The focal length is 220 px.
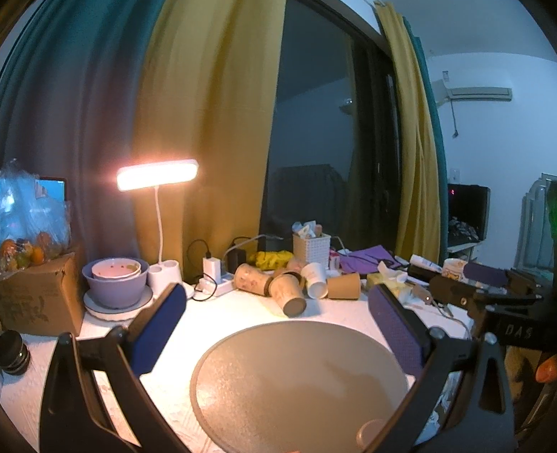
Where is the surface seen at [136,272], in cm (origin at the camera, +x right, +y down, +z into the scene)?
(-29.0, 9.5, 37.4)

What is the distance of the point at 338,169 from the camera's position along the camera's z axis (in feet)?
3.947

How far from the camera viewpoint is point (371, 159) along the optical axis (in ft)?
3.903

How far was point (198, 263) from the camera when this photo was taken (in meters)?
0.556

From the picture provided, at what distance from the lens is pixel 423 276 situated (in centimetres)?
55.7

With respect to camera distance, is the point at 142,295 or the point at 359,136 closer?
the point at 142,295

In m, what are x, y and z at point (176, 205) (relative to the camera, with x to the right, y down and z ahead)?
(-0.242, -0.050, 0.480)

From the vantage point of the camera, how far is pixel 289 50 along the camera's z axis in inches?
33.29

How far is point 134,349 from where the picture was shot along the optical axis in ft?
0.196

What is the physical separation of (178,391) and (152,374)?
52 mm

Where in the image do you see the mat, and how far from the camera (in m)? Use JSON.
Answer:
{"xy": [297, 386], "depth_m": 0.241}

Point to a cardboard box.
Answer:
[33,297]

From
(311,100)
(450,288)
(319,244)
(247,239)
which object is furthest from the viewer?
(311,100)

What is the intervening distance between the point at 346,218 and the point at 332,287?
3.038 ft

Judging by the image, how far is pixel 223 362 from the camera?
0.283 metres

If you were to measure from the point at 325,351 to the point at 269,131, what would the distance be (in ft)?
1.802

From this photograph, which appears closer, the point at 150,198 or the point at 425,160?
the point at 150,198

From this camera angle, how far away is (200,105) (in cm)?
48.7

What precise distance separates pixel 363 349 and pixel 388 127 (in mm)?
1258
